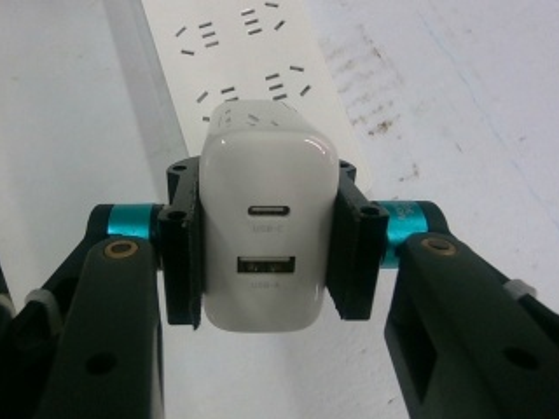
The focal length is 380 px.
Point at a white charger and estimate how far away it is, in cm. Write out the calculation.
Location: (269, 170)
Opposite edges: (205, 216), (331, 216)
Size in the image = 331 − 205 = 126 px
Physical size ≈ 3.0 cm
Depth = focal length × physical size / size in the image = 380 × 3.0 / 126 = 9.0 cm
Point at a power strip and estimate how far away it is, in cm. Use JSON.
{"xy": [238, 51], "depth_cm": 20.9}
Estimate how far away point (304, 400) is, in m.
0.202
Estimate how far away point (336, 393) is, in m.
0.203
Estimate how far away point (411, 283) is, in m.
0.070
